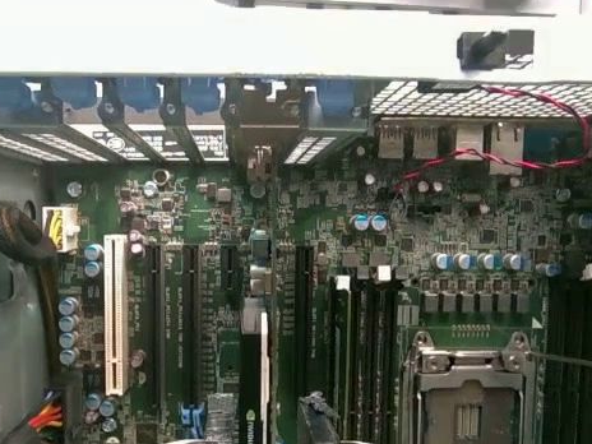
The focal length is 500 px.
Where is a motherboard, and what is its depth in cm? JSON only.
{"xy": [374, 278], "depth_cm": 26.6}
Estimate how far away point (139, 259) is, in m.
0.275
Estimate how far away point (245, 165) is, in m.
0.264
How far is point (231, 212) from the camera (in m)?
0.276
